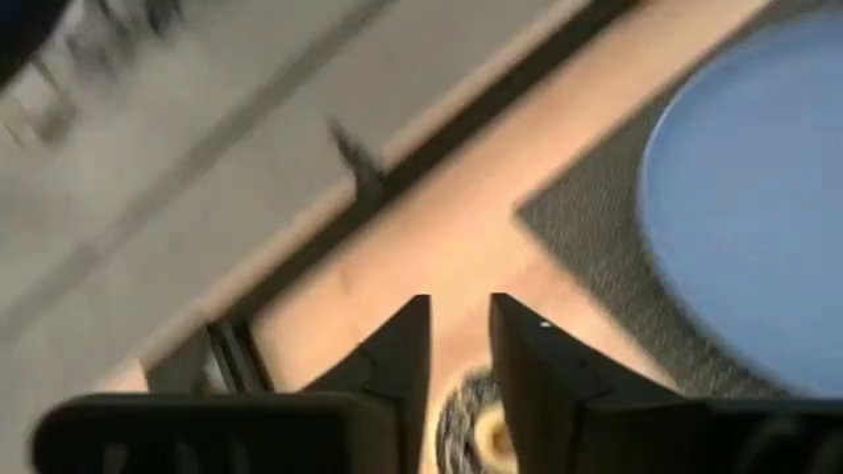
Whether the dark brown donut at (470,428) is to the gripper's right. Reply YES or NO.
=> YES
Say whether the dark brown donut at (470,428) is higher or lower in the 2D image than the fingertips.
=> lower
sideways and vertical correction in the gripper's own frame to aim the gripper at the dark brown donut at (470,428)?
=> right 12 mm / down 104 mm
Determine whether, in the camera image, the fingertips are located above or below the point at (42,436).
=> above
